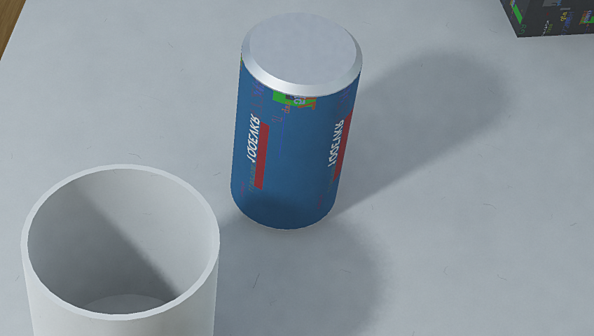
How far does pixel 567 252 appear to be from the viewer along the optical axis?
25.77 inches

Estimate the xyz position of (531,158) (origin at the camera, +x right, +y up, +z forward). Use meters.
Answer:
(0.156, 0.006, 0.705)

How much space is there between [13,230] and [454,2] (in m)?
0.376

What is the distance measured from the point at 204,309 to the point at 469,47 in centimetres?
35.8

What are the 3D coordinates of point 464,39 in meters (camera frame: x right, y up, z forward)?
(0.122, 0.094, 0.778)

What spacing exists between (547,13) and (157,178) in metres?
0.374

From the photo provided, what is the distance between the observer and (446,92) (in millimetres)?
739

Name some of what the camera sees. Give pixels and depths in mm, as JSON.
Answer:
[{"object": "can", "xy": [293, 118], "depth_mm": 567}]

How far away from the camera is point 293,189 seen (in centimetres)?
61.0

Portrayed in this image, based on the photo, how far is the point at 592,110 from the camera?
0.741 m

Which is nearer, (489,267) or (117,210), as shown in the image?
(117,210)

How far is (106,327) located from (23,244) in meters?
0.057

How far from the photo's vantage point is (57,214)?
20.35 inches

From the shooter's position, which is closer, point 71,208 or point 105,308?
point 71,208

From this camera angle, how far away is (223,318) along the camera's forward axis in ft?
1.961

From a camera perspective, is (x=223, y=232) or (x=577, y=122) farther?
(x=577, y=122)

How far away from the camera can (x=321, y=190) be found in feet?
2.039

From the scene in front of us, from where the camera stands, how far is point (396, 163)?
69.0 centimetres
